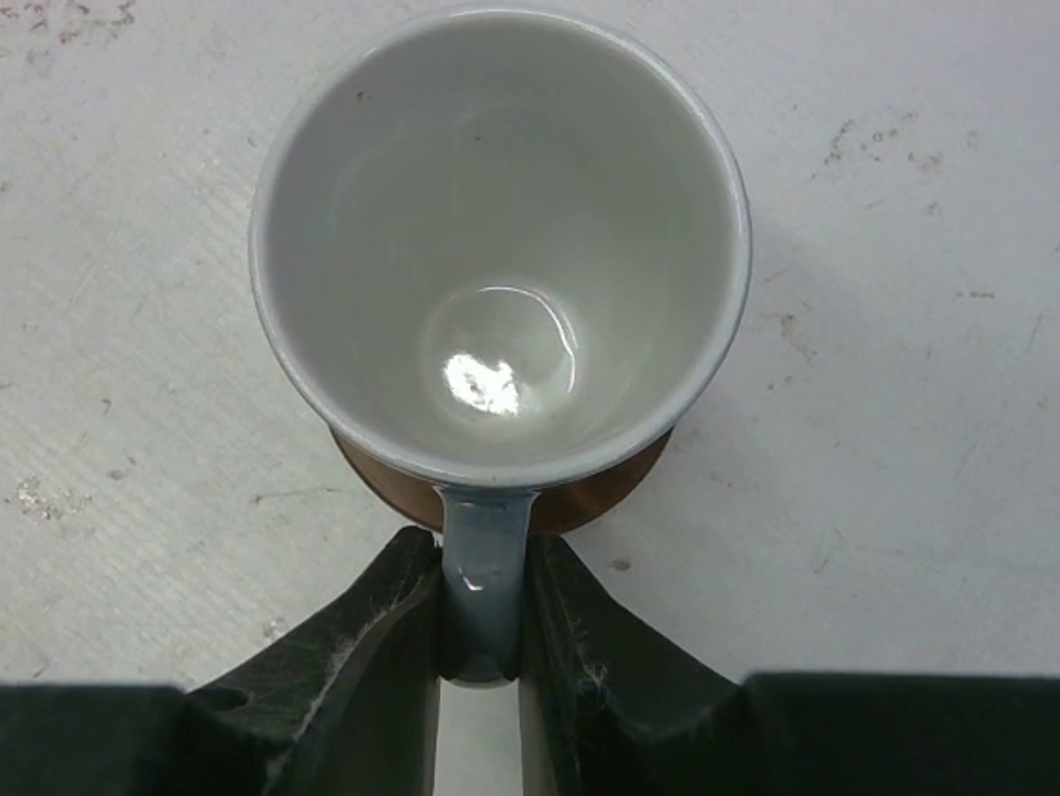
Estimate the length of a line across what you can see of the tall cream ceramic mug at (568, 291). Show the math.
Physical size ≈ 6.6 cm
Opposite edges: (326, 420), (745, 198)
Apparent size = sqrt((745 - 326)^2 + (420 - 198)^2) = 474 px
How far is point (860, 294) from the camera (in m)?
0.21
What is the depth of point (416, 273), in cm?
14.6
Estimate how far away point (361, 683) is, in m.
0.08
